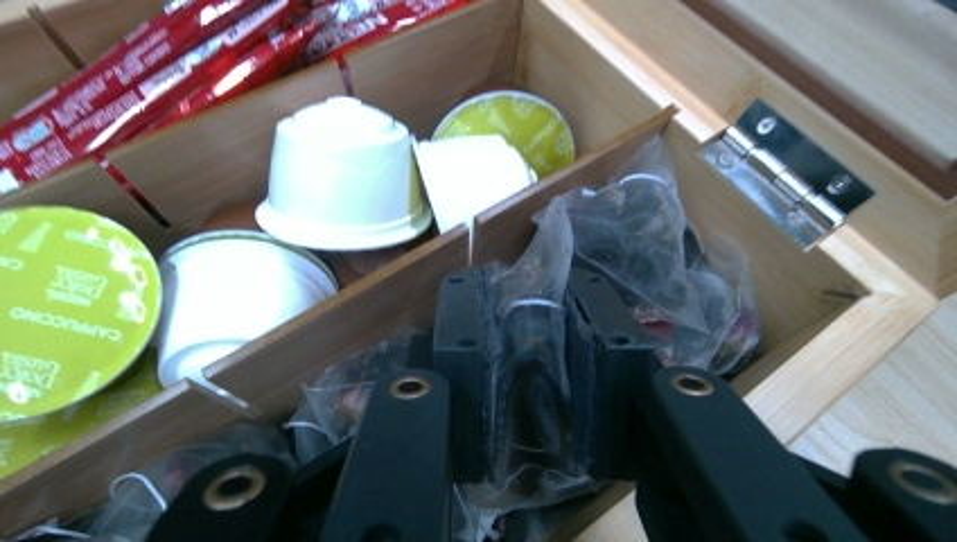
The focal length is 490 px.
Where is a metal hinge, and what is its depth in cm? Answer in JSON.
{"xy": [806, 190], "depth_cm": 12.8}
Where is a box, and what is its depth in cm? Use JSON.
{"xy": [628, 62], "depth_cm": 14.8}
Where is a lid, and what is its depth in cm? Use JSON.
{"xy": [77, 265], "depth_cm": 11.9}
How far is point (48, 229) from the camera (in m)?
0.120
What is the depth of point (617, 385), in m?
0.075
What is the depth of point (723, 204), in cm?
13.6
